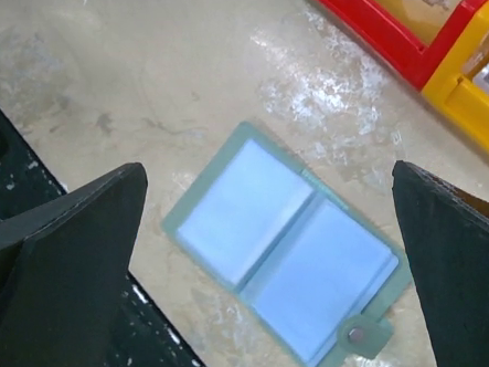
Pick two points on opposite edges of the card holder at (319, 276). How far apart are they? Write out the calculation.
Physical size ≈ 16.9 cm
Edges: (198, 177), (386, 340)
Size in pixels = √((386 - 198)² + (340 - 177)²) = 249 px
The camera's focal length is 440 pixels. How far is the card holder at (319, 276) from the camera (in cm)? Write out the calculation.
Distance = focal length × physical size / size in pixels = 440 × 16.9 / 249 = 29.9 cm
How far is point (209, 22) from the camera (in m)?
0.375
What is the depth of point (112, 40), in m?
0.409
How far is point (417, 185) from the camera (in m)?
0.127
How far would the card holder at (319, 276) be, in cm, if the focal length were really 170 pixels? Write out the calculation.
Distance = focal length × physical size / size in pixels = 170 × 16.9 / 249 = 11.5 cm
